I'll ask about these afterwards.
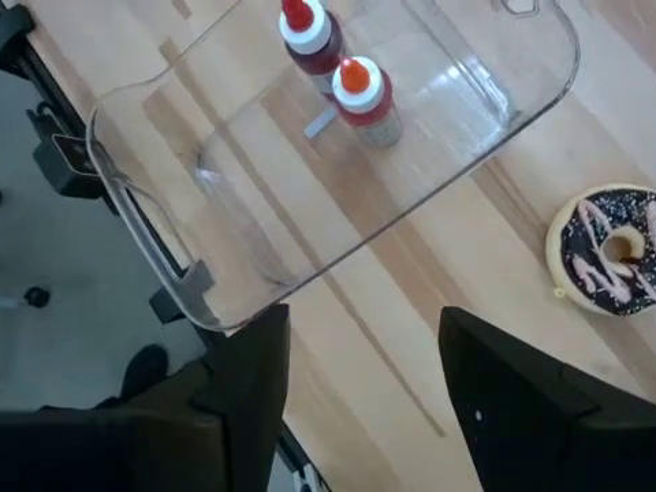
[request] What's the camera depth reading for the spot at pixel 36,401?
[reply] About 147.4 centimetres.
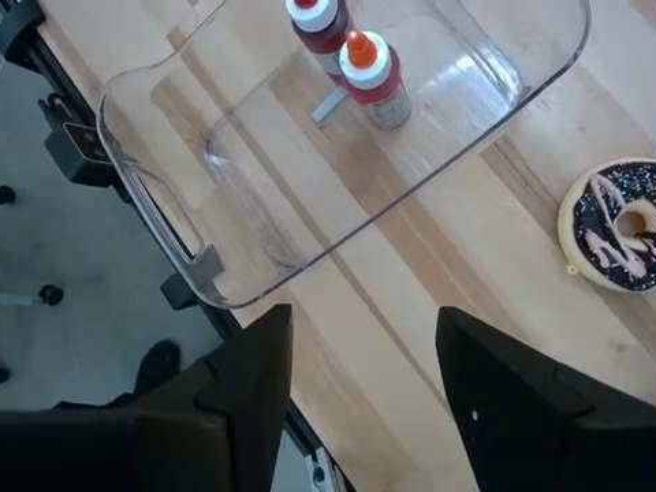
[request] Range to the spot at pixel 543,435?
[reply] About 6.4 centimetres.
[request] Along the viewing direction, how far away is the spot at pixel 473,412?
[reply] About 8.6 centimetres.
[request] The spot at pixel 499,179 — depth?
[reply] About 31.8 centimetres.
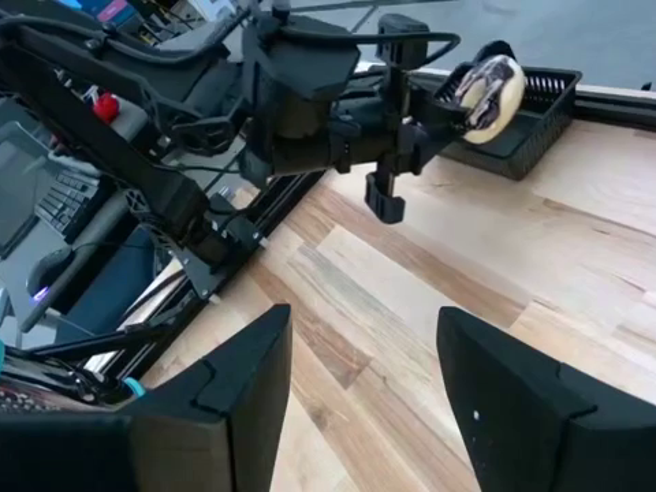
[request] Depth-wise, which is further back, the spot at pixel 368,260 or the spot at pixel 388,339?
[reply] The spot at pixel 368,260.
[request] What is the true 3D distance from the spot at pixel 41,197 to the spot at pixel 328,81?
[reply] About 126.6 centimetres.
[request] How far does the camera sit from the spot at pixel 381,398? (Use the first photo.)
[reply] About 34.2 centimetres.
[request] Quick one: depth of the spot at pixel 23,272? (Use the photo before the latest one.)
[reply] About 152.1 centimetres.
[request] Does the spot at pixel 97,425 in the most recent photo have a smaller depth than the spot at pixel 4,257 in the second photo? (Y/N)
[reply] Y.
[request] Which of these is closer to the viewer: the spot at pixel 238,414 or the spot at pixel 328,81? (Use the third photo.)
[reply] The spot at pixel 238,414.
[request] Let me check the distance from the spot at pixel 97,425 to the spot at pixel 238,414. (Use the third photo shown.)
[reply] About 3.0 centimetres.
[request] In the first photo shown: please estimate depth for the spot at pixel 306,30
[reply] About 24.8 centimetres.
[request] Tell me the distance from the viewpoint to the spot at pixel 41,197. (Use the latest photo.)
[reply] About 125.4 centimetres.
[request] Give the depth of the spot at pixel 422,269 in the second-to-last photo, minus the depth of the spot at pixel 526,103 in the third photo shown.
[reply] -15.5 centimetres.
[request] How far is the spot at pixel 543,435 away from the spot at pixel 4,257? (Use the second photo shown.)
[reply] About 188.5 centimetres.
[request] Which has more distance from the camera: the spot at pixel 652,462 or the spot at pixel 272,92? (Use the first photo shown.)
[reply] The spot at pixel 272,92.
